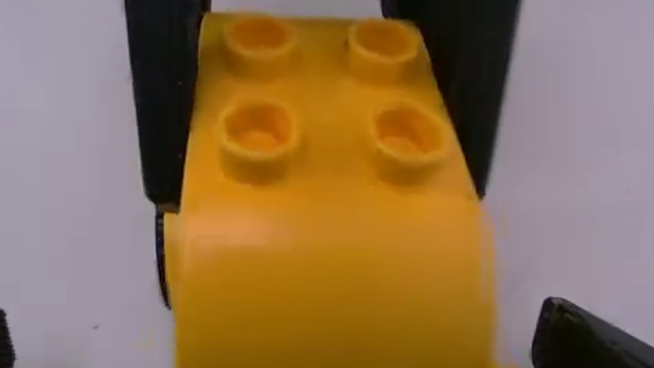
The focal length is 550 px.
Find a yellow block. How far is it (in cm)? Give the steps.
Pixel: (328, 243)
Edges: (171, 224), (483, 224)
Size in the image = 483 - 171 = 312 px
Actual size ≈ 3.1 cm
Depth = focal length * actual size / size in the image = 550 * 3.1 / 312 = 5.5 cm
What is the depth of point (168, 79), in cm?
6.2
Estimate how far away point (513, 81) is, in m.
0.162
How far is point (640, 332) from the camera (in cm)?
11.2
